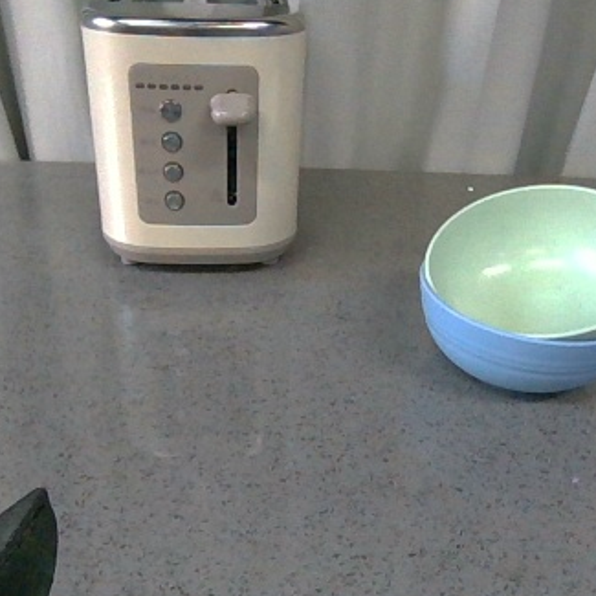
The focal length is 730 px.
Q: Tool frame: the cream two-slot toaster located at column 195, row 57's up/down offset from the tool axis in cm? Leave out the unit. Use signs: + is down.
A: -0.6
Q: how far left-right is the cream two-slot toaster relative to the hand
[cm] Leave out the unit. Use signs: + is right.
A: -6.5
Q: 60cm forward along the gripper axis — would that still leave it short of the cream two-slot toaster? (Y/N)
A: N.
